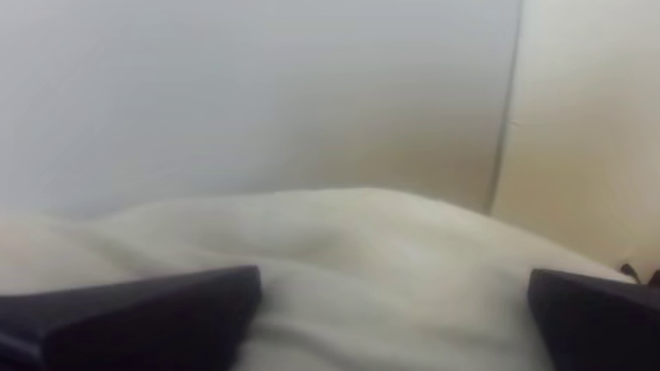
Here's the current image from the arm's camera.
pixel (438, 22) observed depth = 0.466 m
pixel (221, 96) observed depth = 0.428 m
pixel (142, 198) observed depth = 0.455 m
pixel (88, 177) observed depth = 0.416 m
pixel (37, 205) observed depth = 0.407 m
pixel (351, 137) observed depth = 0.514 m
